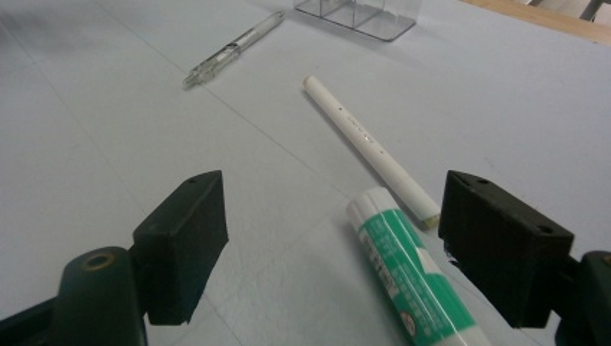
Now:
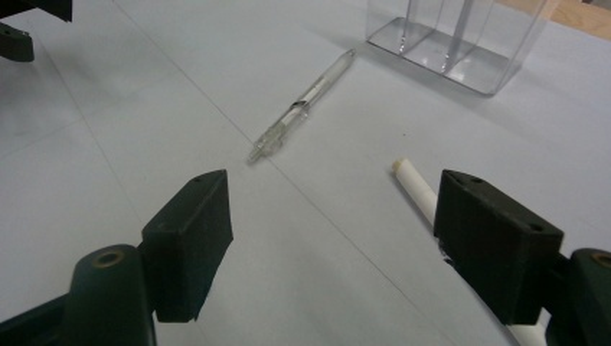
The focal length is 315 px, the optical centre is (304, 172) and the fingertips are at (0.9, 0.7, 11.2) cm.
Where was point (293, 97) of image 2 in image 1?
[226, 42]
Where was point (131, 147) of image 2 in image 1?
[80, 82]
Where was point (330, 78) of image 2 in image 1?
[260, 30]
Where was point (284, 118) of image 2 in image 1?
[217, 55]
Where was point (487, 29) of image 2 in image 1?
out of view
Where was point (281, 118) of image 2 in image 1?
[215, 55]
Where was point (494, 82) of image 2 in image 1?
[394, 32]
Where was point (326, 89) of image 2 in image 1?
[256, 39]
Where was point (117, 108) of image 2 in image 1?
[68, 56]
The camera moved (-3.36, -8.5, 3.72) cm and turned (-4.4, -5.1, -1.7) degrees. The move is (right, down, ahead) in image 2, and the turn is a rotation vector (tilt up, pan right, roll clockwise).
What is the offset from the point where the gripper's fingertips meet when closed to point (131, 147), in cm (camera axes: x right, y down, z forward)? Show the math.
Same point in image 1: (80, 82)
Lens distortion: small
With the camera's turn undone = (80, 82) rotated by (4.4, 5.1, 1.7) degrees = (118, 55)
Parallax in y = 55 - 147 = -92 px
Pixels from centre = 55 - 172 = -117 px
Depth = (focal length * move down - pixels from centre * move ahead) / parallax = (315 * (-8.5) - (-117) * 3.72) / (-92) = (-2677.5 - (-435.24)) / (-92) = -2242.26 / (-92) = 24.4 cm
Right of the camera ≈ -13.6 cm
Down from the camera ≈ -1.9 cm
Offset = (right, down, depth) - fingertips = (-13.6, -1.9, 24.4) - (0.9, 0.7, 11.2) = (-14.5, -2.6, 13.2) cm
Between the fingers? no
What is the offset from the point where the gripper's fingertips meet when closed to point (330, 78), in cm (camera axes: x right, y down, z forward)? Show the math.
Same point in image 1: (260, 30)
Lens distortion: small
With the camera's turn undone = (260, 30) rotated by (4.4, 5.1, 1.7) degrees = (292, 0)
Parallax in y = 0 - 78 = -78 px
Pixels from centre = 0 - 172 = -172 px
Depth = (focal length * move down - pixels from centre * move ahead) / parallax = (315 * (-8.5) - (-172) * 3.72) / (-78) = (-2677.5 - (-639.84)) / (-78) = -2037.66 / (-78) = 26.1 cm
Right of the camera = (x - centre x) * depth / focal length = (330 - 304) * 26.1 / 315 = 2.2 cm
Down from the camera = (y - centre y) * depth / focal length = (78 - 172) * 26.1 / 315 = -7.8 cm
Offset = (right, down, depth) - fingertips = (2.2, -7.8, 26.1) - (0.9, 0.7, 11.2) = (1.3, -8.5, 14.9) cm
Between the fingers? no
